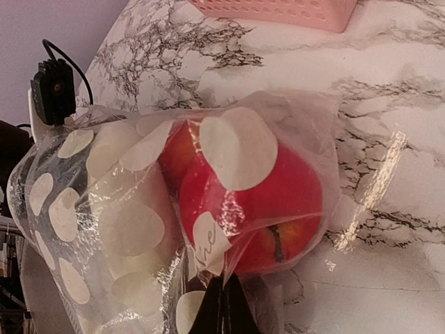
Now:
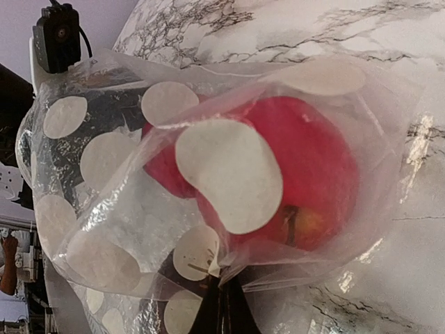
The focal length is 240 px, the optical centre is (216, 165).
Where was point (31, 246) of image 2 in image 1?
[5, 244]
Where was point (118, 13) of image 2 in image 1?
[106, 12]
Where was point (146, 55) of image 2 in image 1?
[137, 72]
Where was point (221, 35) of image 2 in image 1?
[225, 75]
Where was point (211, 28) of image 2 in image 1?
[214, 62]
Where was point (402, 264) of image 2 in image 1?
[375, 320]
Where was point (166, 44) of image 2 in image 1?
[161, 67]
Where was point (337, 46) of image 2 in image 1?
[347, 123]
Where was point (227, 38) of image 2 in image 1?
[232, 81]
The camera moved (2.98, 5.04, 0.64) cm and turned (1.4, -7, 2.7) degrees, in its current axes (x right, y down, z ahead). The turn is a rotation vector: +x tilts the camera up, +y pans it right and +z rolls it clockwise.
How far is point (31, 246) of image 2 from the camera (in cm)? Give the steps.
In image 1: (5, 244)
Lens distortion: too large to triangulate
Depth ≈ 103.9 cm
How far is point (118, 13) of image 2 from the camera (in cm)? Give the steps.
In image 1: (106, 12)
Lens distortion: too large to triangulate
Depth ≈ 62.0 cm
